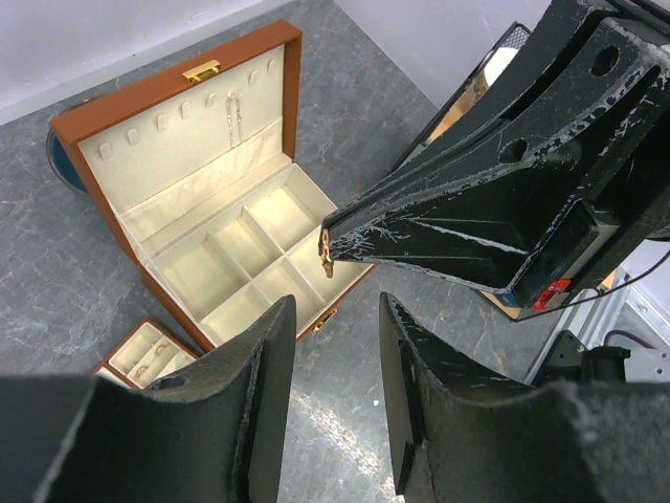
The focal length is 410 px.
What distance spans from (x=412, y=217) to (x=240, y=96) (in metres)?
0.31

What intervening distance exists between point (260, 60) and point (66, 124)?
183 millimetres

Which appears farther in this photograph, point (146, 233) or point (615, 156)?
point (146, 233)

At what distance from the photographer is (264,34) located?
37.4 cm

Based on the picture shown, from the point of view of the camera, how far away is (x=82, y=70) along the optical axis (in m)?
0.53

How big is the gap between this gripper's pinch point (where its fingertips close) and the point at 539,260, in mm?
80

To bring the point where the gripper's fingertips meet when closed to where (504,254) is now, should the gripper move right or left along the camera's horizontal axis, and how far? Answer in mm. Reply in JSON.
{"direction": "right", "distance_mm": 67}

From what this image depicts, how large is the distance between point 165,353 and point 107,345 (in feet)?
0.20

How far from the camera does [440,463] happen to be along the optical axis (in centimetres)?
6.0

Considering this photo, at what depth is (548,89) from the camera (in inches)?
4.98

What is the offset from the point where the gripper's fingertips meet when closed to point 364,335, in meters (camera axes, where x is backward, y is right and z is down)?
(-0.395, 0.033, 0.091)

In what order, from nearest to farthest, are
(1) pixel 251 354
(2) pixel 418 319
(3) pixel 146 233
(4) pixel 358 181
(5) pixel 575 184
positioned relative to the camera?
(1) pixel 251 354
(5) pixel 575 184
(3) pixel 146 233
(2) pixel 418 319
(4) pixel 358 181

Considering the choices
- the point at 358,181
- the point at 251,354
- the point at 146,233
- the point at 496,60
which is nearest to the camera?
the point at 251,354

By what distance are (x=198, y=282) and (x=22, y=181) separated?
8.97 inches

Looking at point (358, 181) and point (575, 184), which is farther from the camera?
point (358, 181)

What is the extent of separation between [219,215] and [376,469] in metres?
0.35

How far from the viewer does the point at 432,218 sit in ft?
0.52

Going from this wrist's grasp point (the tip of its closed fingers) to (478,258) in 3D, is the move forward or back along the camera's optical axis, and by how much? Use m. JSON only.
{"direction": "forward", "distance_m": 0.024}

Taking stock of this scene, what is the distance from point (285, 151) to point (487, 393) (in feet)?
1.62

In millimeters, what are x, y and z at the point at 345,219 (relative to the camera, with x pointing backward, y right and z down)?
(-163, 2, -13)

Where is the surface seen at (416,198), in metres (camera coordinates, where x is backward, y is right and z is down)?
(-0.148, 0.027, -0.020)

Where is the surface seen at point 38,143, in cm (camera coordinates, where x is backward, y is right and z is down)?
(-48.6, -36.2, -13.1)

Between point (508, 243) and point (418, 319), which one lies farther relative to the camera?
point (418, 319)

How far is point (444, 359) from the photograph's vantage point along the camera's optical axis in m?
0.09

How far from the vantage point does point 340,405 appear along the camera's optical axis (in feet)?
1.64

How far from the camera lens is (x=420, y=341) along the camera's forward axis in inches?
3.93

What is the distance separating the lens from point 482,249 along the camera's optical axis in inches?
6.66
